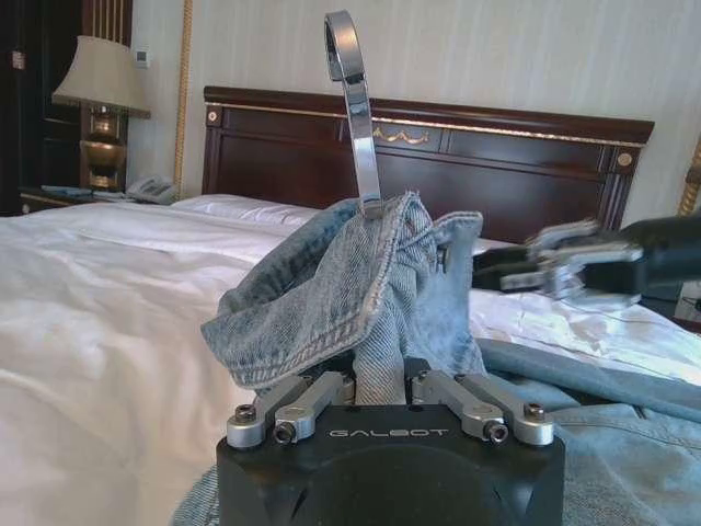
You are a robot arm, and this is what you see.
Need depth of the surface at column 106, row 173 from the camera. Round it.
221 cm
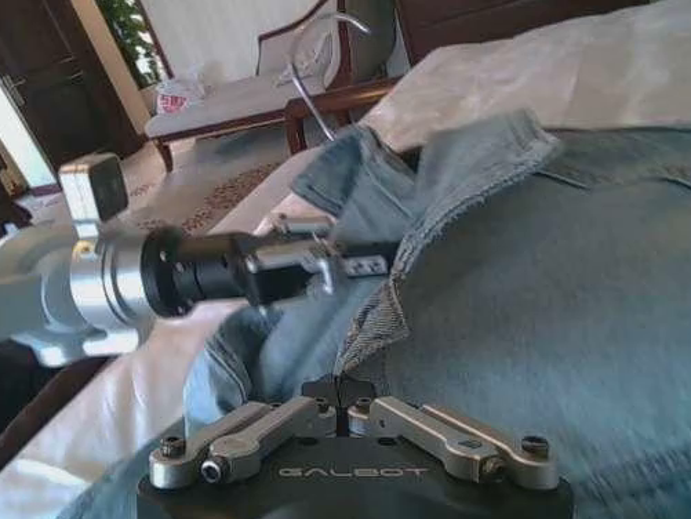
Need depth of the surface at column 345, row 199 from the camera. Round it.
35 cm
